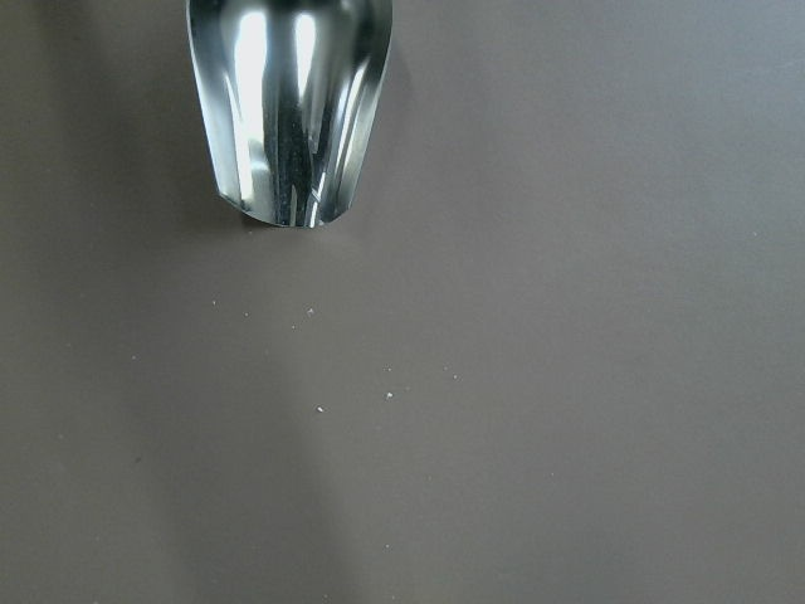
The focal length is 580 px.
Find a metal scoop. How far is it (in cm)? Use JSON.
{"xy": [289, 69], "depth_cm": 29.1}
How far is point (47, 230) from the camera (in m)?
0.32
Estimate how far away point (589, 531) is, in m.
0.34
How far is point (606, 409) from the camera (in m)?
0.33
